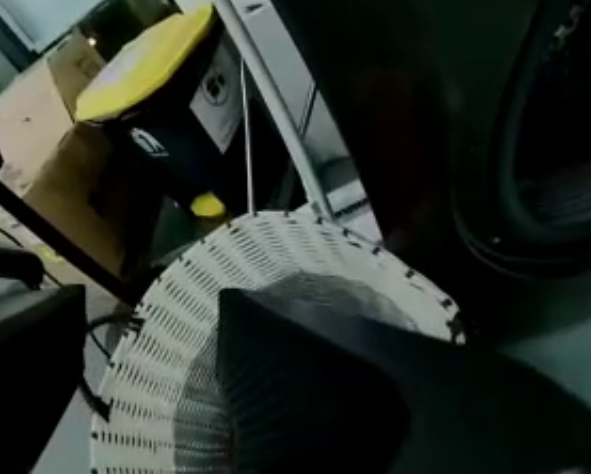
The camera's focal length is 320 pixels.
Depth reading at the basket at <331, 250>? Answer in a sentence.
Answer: The distance between the camera and the basket at <331, 250> comes out to 429 mm.
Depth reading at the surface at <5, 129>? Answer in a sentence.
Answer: The distance between the camera and the surface at <5, 129> comes out to 787 mm.
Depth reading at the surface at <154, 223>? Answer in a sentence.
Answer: The distance between the camera and the surface at <154, 223> comes out to 1103 mm.
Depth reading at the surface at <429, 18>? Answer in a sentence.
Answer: The distance between the camera and the surface at <429, 18> comes out to 152 mm.
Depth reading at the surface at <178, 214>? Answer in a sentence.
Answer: The distance between the camera and the surface at <178, 214> comes out to 1092 mm.
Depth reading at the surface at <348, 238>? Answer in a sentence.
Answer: The distance between the camera and the surface at <348, 238> comes out to 370 mm.
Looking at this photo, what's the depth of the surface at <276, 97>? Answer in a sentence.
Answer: The surface at <276, 97> is at a depth of 433 mm.
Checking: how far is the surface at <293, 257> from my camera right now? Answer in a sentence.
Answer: The picture puts the surface at <293, 257> at a depth of 489 mm.
